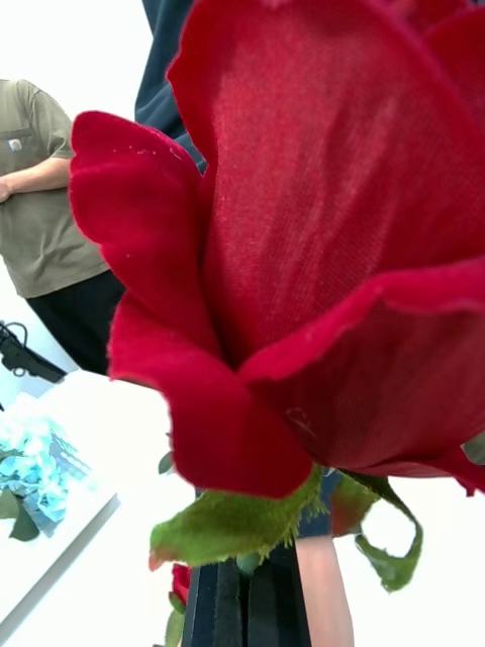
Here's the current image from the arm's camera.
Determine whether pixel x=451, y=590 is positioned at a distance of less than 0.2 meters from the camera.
No
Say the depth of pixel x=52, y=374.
Roughly 98.3 centimeters
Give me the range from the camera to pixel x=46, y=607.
Roughly 51.6 centimeters
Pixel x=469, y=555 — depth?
Roughly 40.5 centimeters
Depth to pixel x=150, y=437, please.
Roughly 71.3 centimeters
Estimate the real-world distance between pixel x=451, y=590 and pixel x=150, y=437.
Roughly 49.5 centimeters
